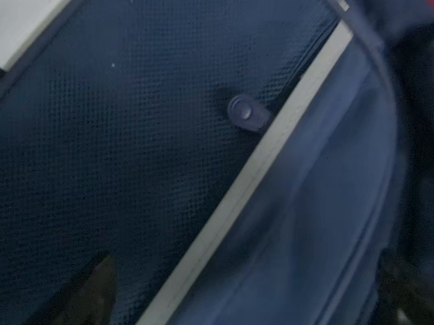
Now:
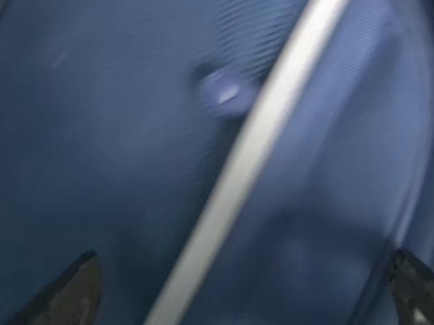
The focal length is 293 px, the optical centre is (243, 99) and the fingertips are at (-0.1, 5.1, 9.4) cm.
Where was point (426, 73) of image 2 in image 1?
[391, 121]
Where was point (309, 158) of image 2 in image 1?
[302, 172]
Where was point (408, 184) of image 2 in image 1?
[375, 200]
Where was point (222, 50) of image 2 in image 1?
[240, 80]
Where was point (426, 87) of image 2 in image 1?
[390, 131]
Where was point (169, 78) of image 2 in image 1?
[202, 95]
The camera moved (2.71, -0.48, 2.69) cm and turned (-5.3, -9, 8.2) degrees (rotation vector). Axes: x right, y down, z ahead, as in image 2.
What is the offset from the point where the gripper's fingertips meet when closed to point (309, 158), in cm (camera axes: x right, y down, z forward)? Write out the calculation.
Match in image 1: (302, 172)
Lens distortion: small
With the camera's turn undone = (302, 172) rotated by (5.3, 9, -8.2) degrees = (359, 134)
Shift in x = 359 − 309 = 50 px
Pixels from centre = 359 − 243 = 116 px
Depth = (focal length × move right − pixels from centre × move ahead) ÷ shift = (293 × 2.71 − 116 × 2.69) ÷ 50 = (794.03 − 312.04) ÷ 50 = 481.99 ÷ 50 = 9.6 cm
Right of the camera = (x − centre x) × depth ÷ focal length = (309 − 243) × 9.6 ÷ 293 = 2.2 cm
Down from the camera = (y − centre y) × depth ÷ focal length = (158 − 99) × 9.6 ÷ 293 = 1.9 cm
From the fingertips = (right, down, depth) − fingertips = (2.2, 1.9, 9.6) − (-0.1, 5.1, 9.4) = (2.3, -3.2, 0.2) cm
Is that point where the fingertips would close? no
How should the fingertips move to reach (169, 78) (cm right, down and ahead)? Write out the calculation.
Match in image 1: (202, 95)
Lens distortion: small
With the camera's turn undone = (202, 95) rotated by (5.3, 9, -8.2) degrees = (246, 71)
Shift in x = 246 − 169 = 77 px
Pixels from centre = 246 − 243 = 3 px
Depth = (focal length × move right − pixels from centre × move ahead) ÷ shift = (293 × 2.71 − 3 × 2.69) ÷ 77 = (794.03 − 8.07) ÷ 77 = 785.96 ÷ 77 = 10.2 cm
Right of the camera = (x − centre x) × depth ÷ focal length = (169 − 243) × 10.2 ÷ 293 = -2.6 cm
Down from the camera = (y − centre y) × depth ÷ focal length = (78 − 99) × 10.2 ÷ 293 = -0.7 cm
From the fingertips = (right, down, depth) − fingertips = (-2.6, -0.7, 10.2) − (-0.1, 5.1, 9.4) = (-2.5, -5.8, 0.8) cm
Is that point where the fingertips would close? no
